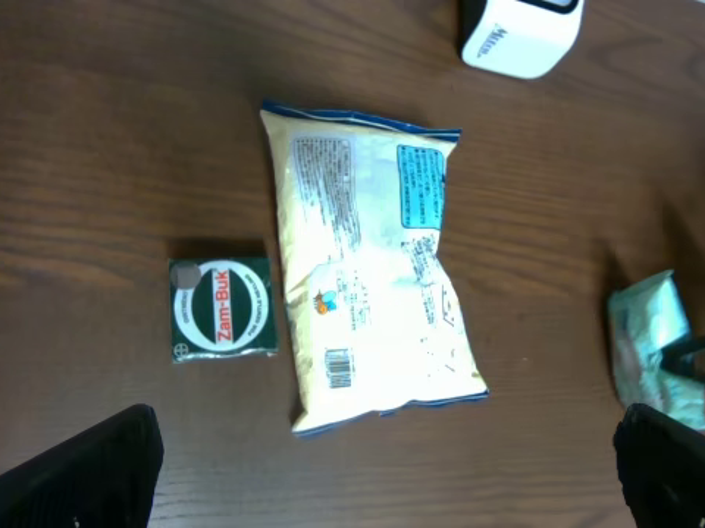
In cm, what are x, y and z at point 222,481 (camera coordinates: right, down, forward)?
(-8.1, 13.8, 30.6)

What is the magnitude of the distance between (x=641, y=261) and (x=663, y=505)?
0.421 m

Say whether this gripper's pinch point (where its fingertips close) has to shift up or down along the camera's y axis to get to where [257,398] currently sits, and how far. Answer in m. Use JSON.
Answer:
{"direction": "down", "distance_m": 0.055}

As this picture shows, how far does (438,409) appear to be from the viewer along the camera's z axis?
0.354m

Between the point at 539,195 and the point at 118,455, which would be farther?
the point at 539,195

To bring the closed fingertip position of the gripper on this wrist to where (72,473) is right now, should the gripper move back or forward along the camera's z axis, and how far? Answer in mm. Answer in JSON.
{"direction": "back", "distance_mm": 24}

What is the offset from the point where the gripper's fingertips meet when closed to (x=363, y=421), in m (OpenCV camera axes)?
(0.003, 0.078, 0.241)

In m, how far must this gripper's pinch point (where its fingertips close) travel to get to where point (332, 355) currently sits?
0.211

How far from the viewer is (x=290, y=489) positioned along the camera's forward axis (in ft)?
1.036

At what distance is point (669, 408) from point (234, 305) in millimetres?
337

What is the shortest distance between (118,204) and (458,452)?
295 mm

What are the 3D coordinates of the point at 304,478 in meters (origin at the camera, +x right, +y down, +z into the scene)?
(-0.031, 0.143, 0.319)

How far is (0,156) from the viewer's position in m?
0.303

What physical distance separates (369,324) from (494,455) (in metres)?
0.156

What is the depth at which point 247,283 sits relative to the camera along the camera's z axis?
0.306 m

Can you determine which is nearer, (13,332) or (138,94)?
(13,332)

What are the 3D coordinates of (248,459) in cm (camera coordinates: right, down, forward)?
(-6.6, 12.7, 31.2)

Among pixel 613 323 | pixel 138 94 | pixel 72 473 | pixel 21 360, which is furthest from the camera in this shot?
pixel 613 323

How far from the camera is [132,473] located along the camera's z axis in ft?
0.285

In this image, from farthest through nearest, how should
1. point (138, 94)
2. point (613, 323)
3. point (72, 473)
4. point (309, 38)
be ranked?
point (613, 323)
point (309, 38)
point (138, 94)
point (72, 473)

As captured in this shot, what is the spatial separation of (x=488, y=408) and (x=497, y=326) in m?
0.065

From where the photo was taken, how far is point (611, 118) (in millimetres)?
454

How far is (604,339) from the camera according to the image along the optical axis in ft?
1.336

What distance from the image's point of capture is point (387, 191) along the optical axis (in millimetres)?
293

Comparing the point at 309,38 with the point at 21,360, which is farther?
the point at 309,38

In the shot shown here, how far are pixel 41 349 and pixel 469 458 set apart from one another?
29.4cm

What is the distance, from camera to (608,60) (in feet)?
1.528
